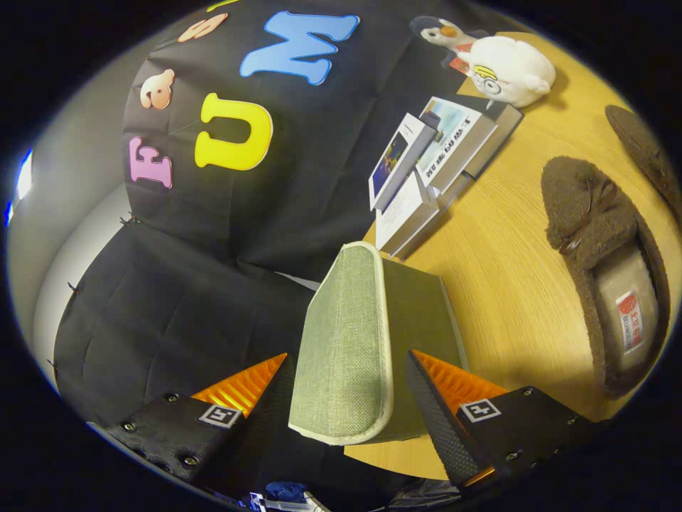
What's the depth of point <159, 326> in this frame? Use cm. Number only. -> 69.1
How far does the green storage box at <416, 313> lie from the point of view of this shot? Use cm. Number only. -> 26.3
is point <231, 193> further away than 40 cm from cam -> yes
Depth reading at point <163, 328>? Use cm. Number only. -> 69.5
